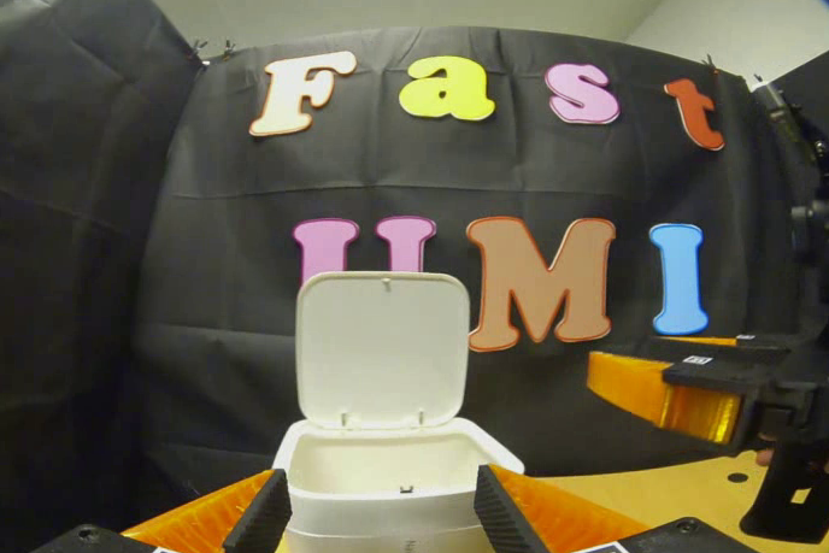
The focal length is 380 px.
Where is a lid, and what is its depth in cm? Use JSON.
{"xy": [383, 321], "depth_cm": 40.9}
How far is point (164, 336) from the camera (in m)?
0.806
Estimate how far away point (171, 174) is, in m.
0.842
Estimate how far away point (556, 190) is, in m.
0.736
